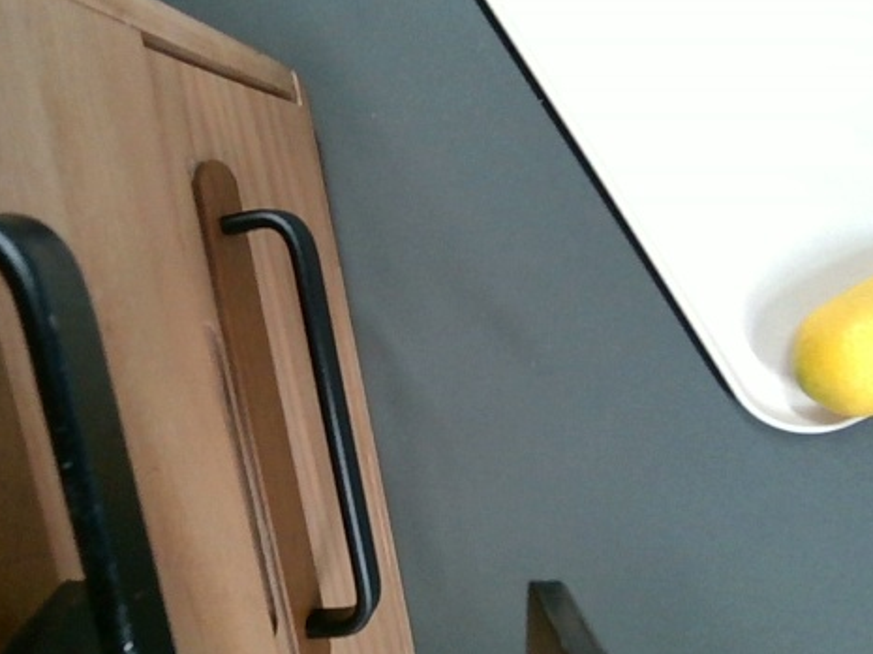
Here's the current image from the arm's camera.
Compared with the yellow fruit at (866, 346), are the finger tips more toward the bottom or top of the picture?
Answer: bottom
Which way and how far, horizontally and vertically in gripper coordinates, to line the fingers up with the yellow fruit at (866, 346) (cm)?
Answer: right by 21.4; up by 3.6
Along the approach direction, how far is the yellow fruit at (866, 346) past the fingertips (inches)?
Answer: 5.4
